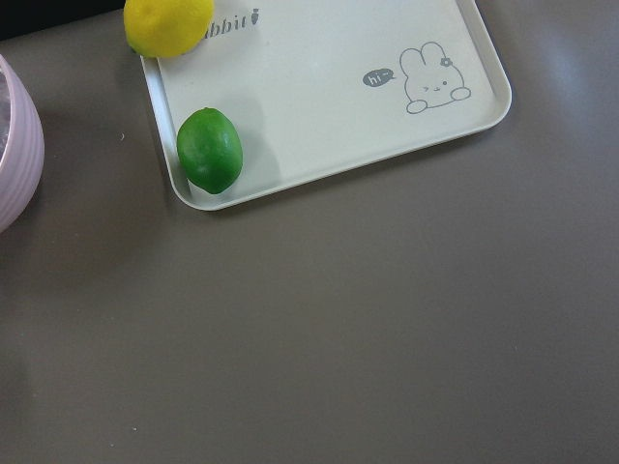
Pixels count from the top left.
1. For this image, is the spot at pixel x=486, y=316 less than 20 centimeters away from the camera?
no
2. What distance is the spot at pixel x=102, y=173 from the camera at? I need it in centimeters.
Somewhere near 40.6 centimeters.
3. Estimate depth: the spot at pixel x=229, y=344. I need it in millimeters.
Looks like 374 millimeters.
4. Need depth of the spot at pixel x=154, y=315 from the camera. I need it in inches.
15.0 inches or so.
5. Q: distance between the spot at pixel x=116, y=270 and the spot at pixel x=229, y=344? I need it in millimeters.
About 119 millimeters, straight-line.
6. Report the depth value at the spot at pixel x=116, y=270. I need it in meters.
Roughly 0.390 meters from the viewpoint.
